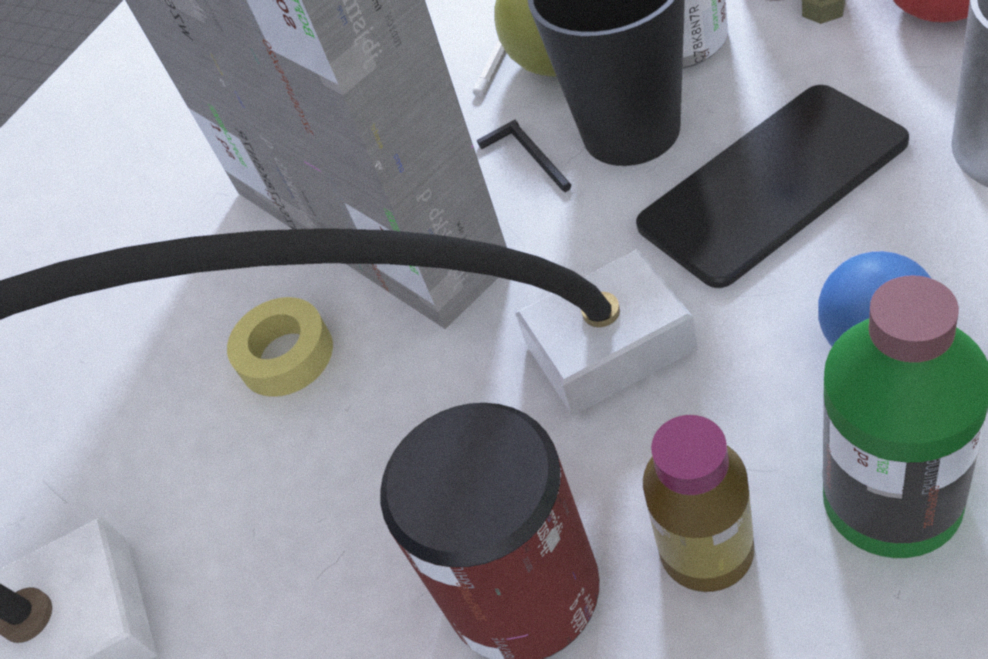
the bottle near column 698, row 505 depth	443 mm
the hex key near column 530, row 149 depth value	692 mm
depth to the spot at pixel column 377, row 392	610 mm
farther from camera (the spot at pixel column 889, row 328 vs the spot at pixel column 679, row 15)	The spot at pixel column 679, row 15
distance from camera to the spot at pixel column 691, row 186	638 mm
the spot at pixel column 597, row 215 camera distance	652 mm
distance camera to the spot at pixel column 61, row 553	554 mm
